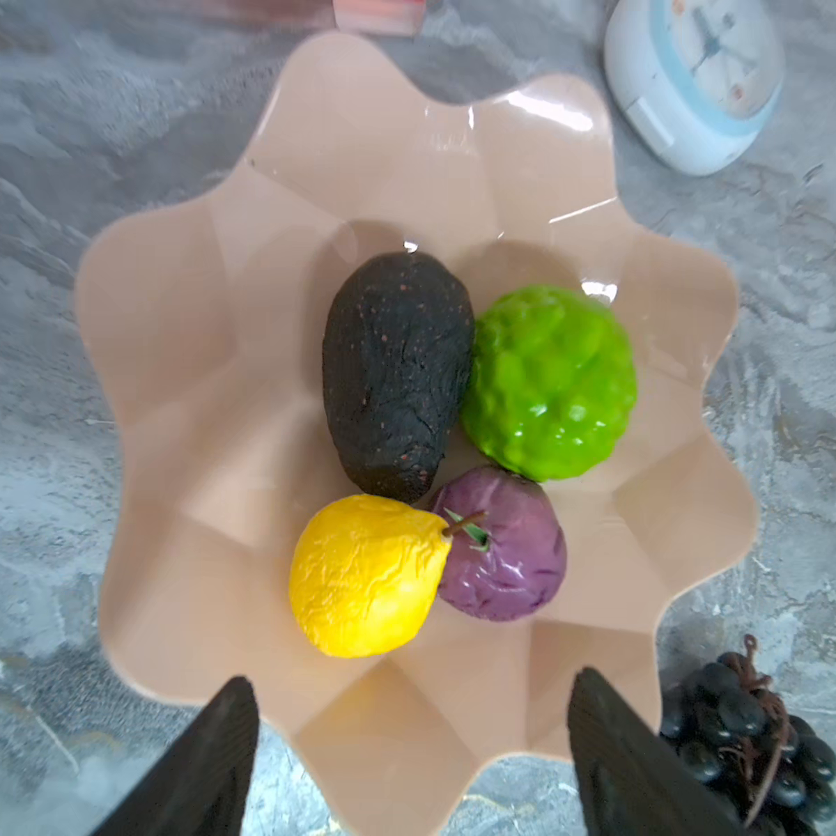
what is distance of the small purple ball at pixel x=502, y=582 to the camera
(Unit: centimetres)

Around 16.7 centimetres

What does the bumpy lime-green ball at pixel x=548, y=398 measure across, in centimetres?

Around 5.9 centimetres

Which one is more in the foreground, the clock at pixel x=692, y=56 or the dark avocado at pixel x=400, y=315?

The dark avocado

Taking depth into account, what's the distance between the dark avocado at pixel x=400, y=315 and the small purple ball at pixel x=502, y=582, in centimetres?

Around 9.4 centimetres

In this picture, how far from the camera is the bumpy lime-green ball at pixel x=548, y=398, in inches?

Around 6.4 inches

